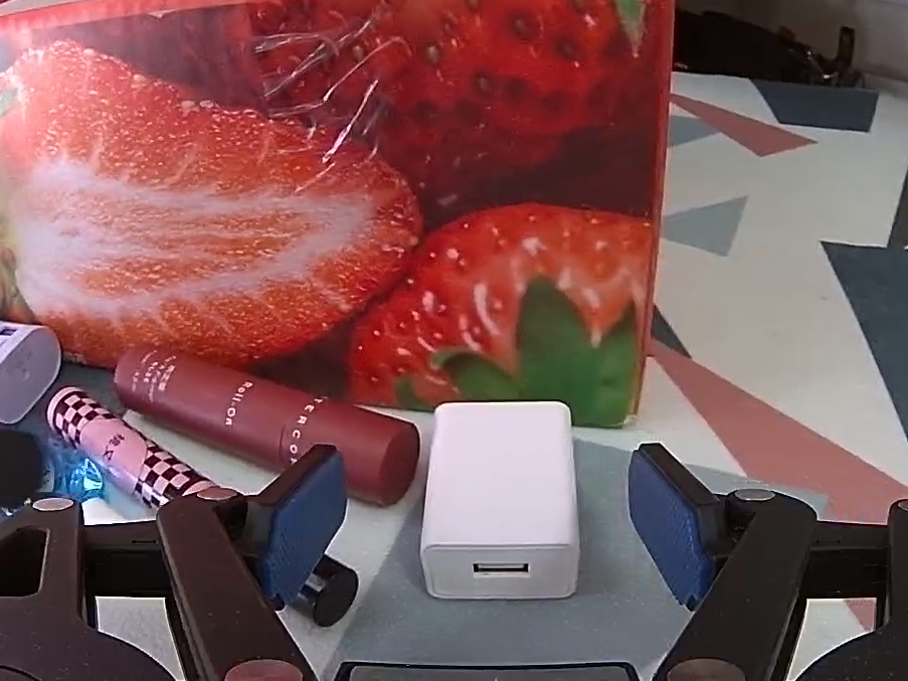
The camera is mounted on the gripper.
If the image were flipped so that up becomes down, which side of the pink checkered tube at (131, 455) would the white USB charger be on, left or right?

right

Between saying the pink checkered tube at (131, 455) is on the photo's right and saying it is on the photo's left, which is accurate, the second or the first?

the second

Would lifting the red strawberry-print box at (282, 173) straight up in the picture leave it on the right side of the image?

no

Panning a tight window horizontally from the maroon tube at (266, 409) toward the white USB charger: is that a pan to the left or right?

right

